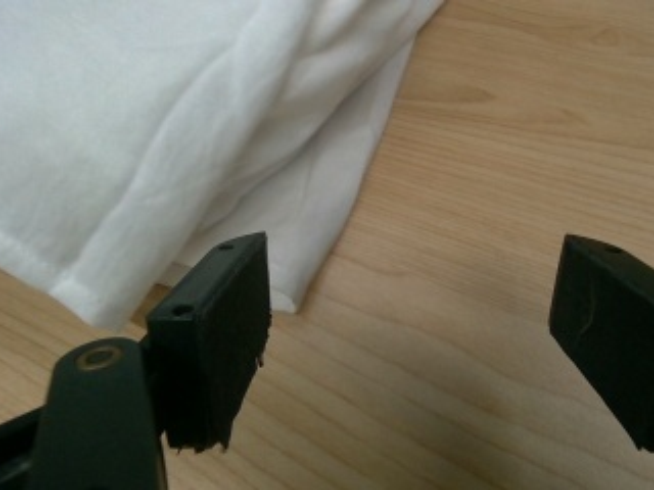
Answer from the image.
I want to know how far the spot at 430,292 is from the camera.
5.6 inches
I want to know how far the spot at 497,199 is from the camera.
6.2 inches
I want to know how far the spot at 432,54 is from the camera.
8.1 inches
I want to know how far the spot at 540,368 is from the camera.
4.9 inches
